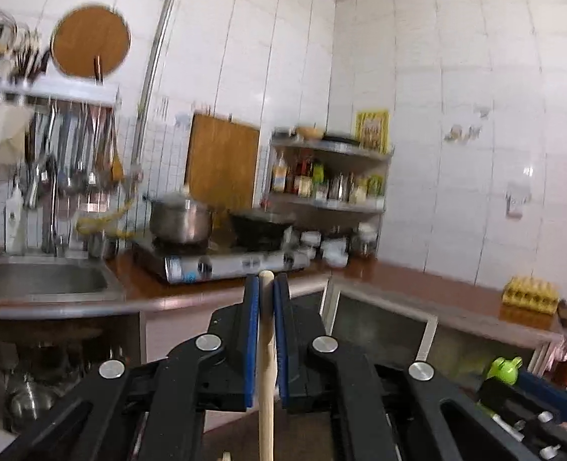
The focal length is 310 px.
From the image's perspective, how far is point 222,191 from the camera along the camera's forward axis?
5.284 ft

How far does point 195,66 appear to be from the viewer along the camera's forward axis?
1364 mm

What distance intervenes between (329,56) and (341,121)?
54.8 cm

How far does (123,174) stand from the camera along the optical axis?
116.5 centimetres

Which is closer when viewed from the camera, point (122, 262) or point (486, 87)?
point (122, 262)

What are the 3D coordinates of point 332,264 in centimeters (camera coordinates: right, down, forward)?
(25.1, 17.6, 158.1)

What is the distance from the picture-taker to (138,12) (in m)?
1.071

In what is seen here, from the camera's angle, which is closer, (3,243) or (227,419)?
(3,243)

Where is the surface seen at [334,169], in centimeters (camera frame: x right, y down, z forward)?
(33.2, -39.1, 195.6)

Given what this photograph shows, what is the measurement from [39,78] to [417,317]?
5.950 feet

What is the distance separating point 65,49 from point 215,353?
1412 millimetres

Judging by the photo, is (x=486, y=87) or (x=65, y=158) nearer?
(x=65, y=158)

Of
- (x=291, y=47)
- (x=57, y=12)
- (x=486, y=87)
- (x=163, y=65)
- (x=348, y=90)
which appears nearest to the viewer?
(x=57, y=12)

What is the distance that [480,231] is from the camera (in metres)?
1.472

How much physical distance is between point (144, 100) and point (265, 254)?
2.889 ft

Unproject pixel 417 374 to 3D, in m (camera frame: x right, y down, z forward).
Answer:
(0.034, 0.037, 0.067)

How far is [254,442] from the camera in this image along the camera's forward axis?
1.115 meters

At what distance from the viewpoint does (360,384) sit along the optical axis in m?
0.064

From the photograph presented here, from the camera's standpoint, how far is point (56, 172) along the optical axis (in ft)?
3.008

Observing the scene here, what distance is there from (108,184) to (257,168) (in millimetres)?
883

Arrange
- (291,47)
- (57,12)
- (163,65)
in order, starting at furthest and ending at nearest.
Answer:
(291,47) → (163,65) → (57,12)

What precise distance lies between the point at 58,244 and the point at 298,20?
199.2cm

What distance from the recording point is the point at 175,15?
1.206 meters
